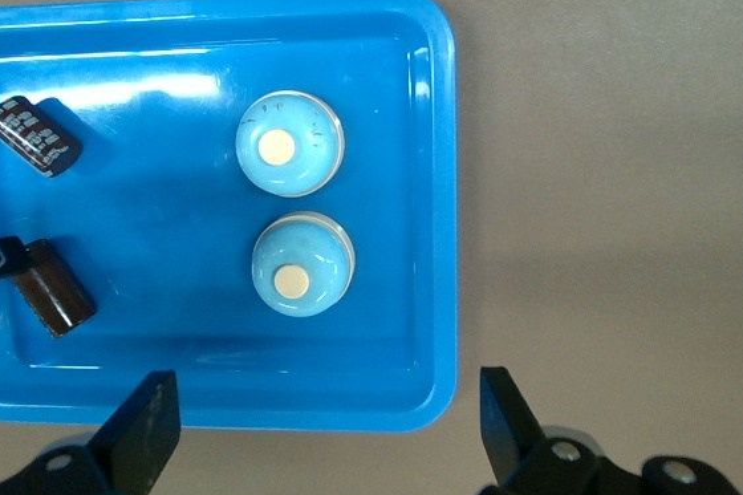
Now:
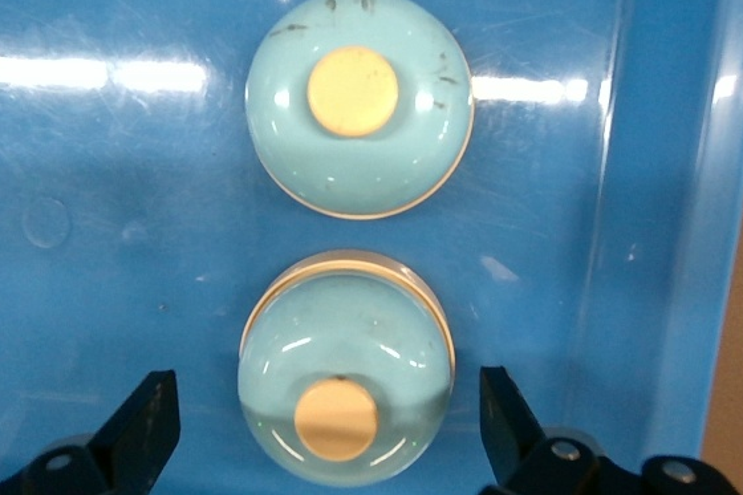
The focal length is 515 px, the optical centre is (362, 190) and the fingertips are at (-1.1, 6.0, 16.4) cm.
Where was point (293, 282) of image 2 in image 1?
[270, 229]
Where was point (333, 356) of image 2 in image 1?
[288, 256]
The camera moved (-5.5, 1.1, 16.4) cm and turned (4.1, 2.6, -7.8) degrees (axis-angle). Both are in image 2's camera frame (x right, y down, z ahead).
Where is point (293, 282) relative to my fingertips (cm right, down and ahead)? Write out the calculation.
Same point in image 1: (270, 229)
Lens distortion: small
With the camera's turn undone = (270, 229) rotated by (-4.1, -2.6, 7.8) degrees = (238, 252)
Parallax in x = 238 - 293 = -55 px
Pixels from centre = 238 - 362 = -124 px
Depth = (focal length × move right - pixels from centre × move ahead) / parallax = (515 × (-5.5) - (-124) × 16.4) / (-55) = (-2832.5 - (-2033.6)) / (-55) = -798.9 / (-55) = 14.5 cm
Right of the camera = (x - centre x) × depth / focal length = (293 - 362) × 14.5 / 515 = -1.9 cm
Down from the camera = (y - centre y) × depth / focal length = (282 - 190) × 14.5 / 515 = 2.6 cm
Offset = (right, down, depth) - fingertips = (-1.9, 2.6, 14.5) - (-1.1, 6.0, 16.4) = (-0.8, -3.4, -1.9) cm
If I closed now, would that point be between the fingertips? no
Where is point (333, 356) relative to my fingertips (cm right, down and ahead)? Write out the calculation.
Same point in image 1: (288, 256)
Lens distortion: small
With the camera's turn undone = (288, 256) rotated by (-4.1, -2.6, 7.8) degrees = (252, 282)
Parallax in x = 252 - 333 = -81 px
Pixels from centre = 252 - 362 = -110 px
Depth = (focal length × move right - pixels from centre × move ahead) / parallax = (515 × (-5.5) - (-110) × 16.4) / (-81) = (-2832.5 - (-1804)) / (-81) = -1028.5 / (-81) = 12.7 cm
Right of the camera = (x - centre x) × depth / focal length = (333 - 362) × 12.7 / 515 = -0.7 cm
Down from the camera = (y - centre y) × depth / focal length = (356 - 190) × 12.7 / 515 = 4.1 cm
Offset = (right, down, depth) - fingertips = (-0.7, 4.1, 12.7) - (-1.1, 6.0, 16.4) = (0.4, -1.9, -3.7) cm
If I closed now, would that point be between the fingertips? no
